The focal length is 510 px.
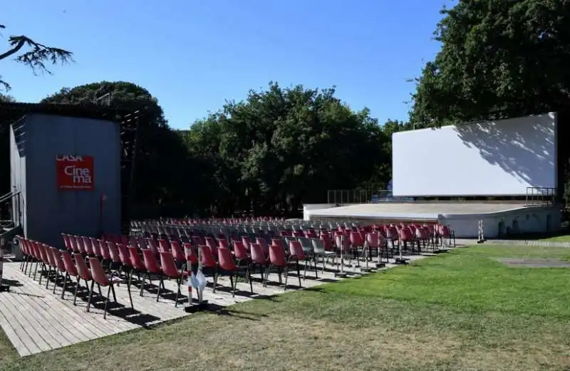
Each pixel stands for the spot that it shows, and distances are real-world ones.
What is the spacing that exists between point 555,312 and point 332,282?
401 cm

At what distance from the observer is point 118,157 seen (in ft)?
55.5

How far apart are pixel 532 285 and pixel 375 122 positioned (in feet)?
142

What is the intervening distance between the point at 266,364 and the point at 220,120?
42.1 metres

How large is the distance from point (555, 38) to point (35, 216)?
81.2 ft

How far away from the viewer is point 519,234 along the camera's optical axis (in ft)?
74.9

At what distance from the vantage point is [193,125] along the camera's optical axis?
182ft

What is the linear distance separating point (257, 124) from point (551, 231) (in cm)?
2530

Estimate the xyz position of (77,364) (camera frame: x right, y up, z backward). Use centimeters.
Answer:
(-197, -170, -485)

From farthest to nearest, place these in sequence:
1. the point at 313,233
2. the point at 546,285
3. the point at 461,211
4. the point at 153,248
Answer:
the point at 461,211, the point at 313,233, the point at 153,248, the point at 546,285

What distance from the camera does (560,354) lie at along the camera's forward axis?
15.7ft

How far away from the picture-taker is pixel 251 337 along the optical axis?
566 cm

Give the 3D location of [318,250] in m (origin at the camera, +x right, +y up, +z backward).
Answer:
(0.71, -1.36, -10.75)

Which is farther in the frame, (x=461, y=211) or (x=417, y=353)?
(x=461, y=211)

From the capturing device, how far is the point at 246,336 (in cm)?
570

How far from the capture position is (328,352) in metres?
5.05

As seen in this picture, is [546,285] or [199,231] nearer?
[546,285]

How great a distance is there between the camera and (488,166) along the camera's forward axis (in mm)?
31531

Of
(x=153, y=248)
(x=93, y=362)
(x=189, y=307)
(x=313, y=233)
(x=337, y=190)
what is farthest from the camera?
(x=337, y=190)

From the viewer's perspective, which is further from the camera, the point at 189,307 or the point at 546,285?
the point at 546,285

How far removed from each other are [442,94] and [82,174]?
73.1ft

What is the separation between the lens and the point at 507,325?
5.88m

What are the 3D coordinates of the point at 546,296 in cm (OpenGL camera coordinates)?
(385, -163, -753)
